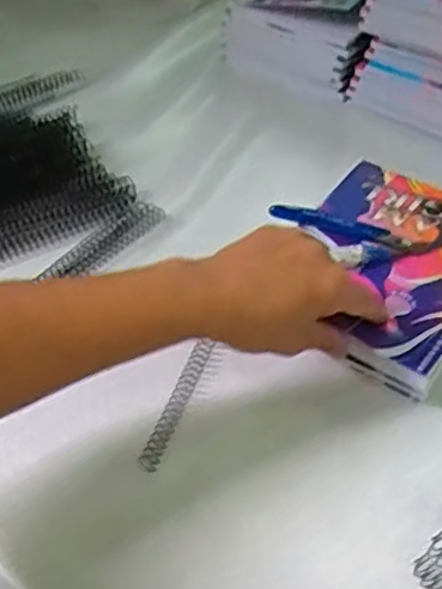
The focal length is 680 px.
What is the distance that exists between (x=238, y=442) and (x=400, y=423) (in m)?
0.11

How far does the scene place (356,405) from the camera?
44.8 centimetres

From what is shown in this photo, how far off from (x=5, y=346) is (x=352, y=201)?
328 millimetres

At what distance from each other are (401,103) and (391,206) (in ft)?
0.57

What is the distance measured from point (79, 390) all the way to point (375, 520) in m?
0.20

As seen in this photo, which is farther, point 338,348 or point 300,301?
point 338,348

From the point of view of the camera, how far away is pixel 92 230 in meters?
0.57

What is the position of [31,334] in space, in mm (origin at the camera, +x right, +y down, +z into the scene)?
(-92, 20, 329)

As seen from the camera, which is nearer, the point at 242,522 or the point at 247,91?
the point at 242,522

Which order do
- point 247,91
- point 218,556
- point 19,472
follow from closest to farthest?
point 218,556 → point 19,472 → point 247,91

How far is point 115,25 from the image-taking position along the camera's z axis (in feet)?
2.79

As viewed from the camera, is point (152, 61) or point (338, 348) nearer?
point (338, 348)

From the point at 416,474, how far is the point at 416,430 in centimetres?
3.3

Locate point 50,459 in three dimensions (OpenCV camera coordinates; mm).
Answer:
(-107, 104, 418)

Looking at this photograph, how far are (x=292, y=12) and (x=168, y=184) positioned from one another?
0.23 metres

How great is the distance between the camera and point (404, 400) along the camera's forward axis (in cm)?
44.7

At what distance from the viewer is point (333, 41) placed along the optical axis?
699mm

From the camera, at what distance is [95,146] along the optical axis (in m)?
0.66

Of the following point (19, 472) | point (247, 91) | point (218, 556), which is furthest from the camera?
point (247, 91)

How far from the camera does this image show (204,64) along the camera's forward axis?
30.25 inches

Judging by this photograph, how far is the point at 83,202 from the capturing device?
23.62 inches

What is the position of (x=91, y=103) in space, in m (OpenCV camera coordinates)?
(-0.130, -0.187, 0.712)

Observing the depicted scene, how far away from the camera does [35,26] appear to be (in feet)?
2.82
